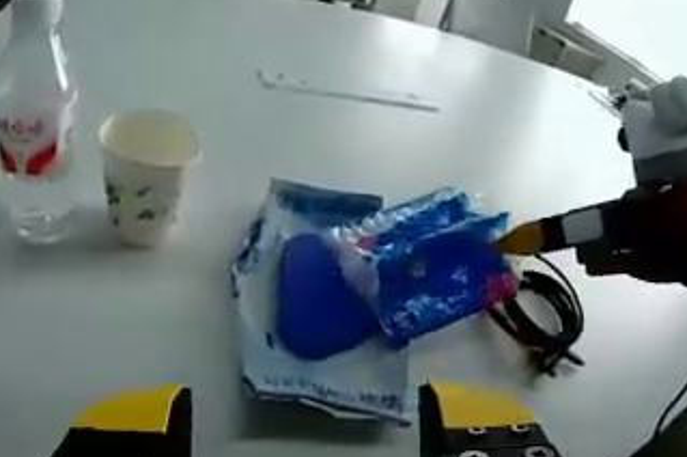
From the lens, the tissue packs are about 320mm away.
Going straight from the tissue packs at column 358, row 281 to the bottle at column 37, row 141 covers 234mm.
Judging from the image, the cup is about 95mm long.
